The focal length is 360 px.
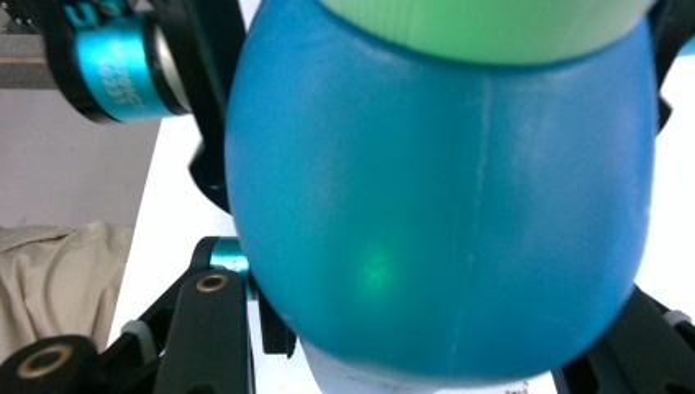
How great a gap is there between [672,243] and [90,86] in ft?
1.085

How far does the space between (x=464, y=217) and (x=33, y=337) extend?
0.438 metres

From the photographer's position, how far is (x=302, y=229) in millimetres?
41

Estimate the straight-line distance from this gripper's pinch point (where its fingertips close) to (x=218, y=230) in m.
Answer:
0.169

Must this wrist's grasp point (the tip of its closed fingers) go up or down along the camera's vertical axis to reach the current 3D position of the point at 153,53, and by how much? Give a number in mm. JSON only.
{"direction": "up", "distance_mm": 26}

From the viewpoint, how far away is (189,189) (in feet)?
0.868

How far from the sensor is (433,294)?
40 millimetres

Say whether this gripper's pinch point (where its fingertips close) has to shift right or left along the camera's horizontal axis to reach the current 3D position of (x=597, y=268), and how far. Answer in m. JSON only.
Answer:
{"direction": "right", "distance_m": 0.020}

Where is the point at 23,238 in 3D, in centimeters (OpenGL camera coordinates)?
(-32.0, -4.2, -35.0)

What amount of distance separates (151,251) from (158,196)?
0.044 m

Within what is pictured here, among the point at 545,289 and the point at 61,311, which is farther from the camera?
the point at 61,311

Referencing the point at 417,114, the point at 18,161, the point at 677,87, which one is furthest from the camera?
the point at 18,161

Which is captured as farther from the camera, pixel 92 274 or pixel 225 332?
pixel 92 274

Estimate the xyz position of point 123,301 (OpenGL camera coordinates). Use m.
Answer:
(-0.142, -0.067, -0.225)

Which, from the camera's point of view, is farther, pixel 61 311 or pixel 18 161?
pixel 18 161

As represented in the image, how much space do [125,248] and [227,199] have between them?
373 mm

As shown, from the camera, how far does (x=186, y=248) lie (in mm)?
242

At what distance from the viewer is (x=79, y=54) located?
49 mm

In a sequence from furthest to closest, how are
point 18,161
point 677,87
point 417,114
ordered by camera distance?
point 18,161
point 677,87
point 417,114

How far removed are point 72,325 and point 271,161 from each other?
40.2 cm

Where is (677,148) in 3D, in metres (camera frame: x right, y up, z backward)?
(0.266, 0.038, -0.284)

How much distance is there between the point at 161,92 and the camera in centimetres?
5.1

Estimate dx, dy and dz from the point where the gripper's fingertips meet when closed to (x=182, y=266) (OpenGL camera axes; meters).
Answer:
(-0.118, -0.040, -0.123)

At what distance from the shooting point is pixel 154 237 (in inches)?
9.68

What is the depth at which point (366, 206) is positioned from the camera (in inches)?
1.52

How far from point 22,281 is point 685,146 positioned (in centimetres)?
59.1

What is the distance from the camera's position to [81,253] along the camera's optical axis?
1.165 ft
